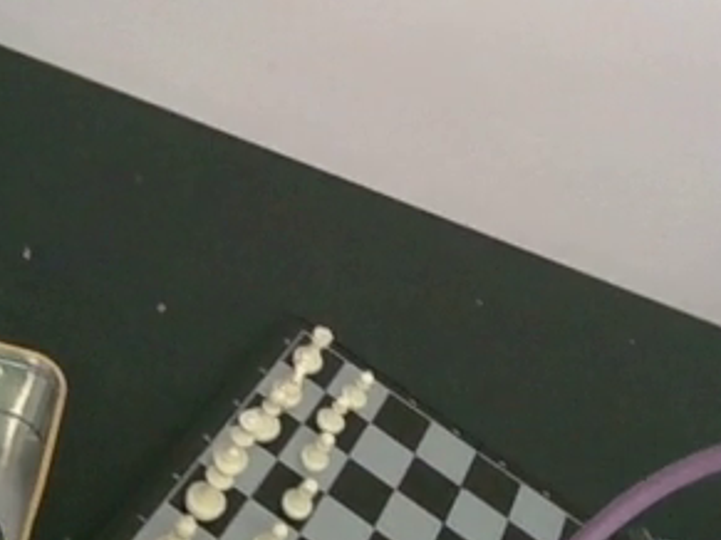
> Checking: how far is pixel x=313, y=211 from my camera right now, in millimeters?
712 millimeters
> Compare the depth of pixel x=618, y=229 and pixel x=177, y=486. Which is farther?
pixel x=618, y=229
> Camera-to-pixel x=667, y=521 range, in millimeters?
644 millimeters
